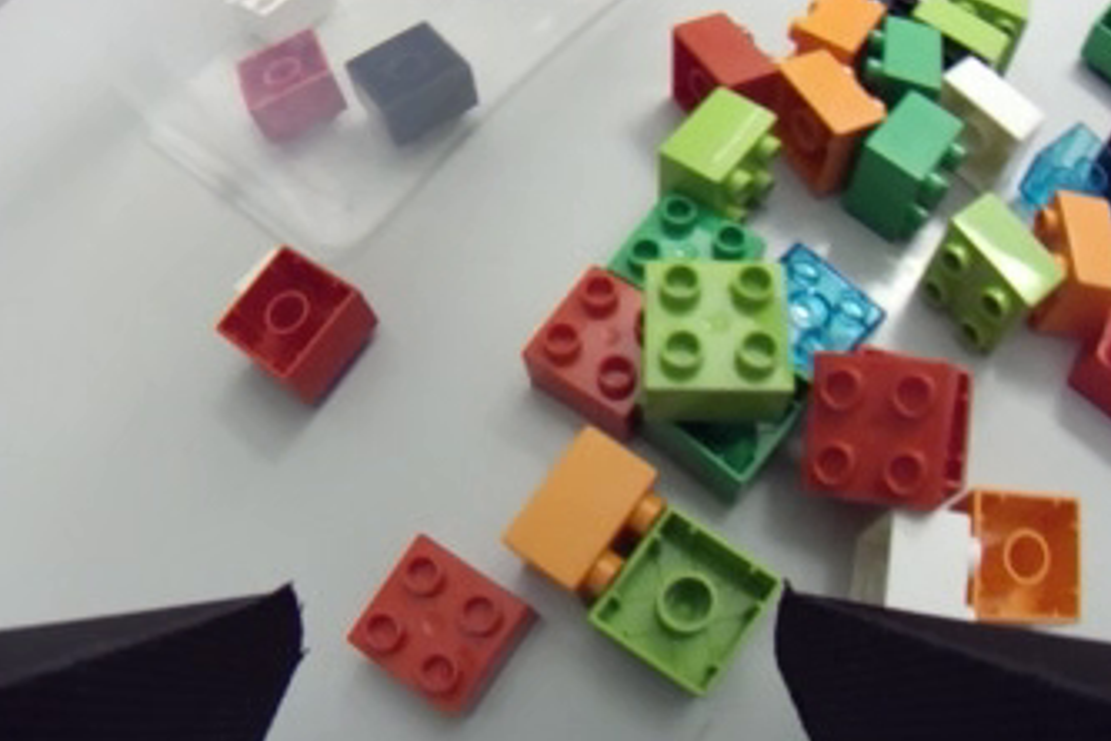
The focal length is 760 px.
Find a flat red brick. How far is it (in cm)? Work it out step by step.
Position in the image: (438, 619)
Edge pixels: (383, 585), (499, 670)
Apparent size = √((499 - 383)² + (670 - 585)²) = 144 px
True size ≈ 3.3 cm
Distance = focal length × true size / apparent size = 760 × 3.3 / 144 = 17.4 cm
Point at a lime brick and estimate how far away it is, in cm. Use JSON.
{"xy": [682, 585], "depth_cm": 16.3}
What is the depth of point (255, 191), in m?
0.24
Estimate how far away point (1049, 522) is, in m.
0.16
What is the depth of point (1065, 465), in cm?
17.4
